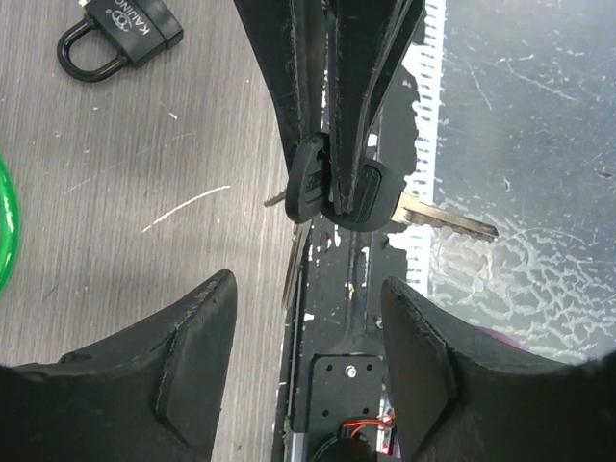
With fake shallow focus locked on the nearest part of the scene, which of the matt black padlock or the key at (385, 204) would look softer? the matt black padlock
If the arm carries something sideways from the matt black padlock to the key at (385, 204), which direction does it move across the picture, right or left? right
After rotating the image a quarter turn to the right, would the matt black padlock sit below or above the key at (385, 204)? above
Advising a photographer using on-camera flash on two matching objects: which risks being underexposed, the matt black padlock or the key at (385, 204)? the matt black padlock
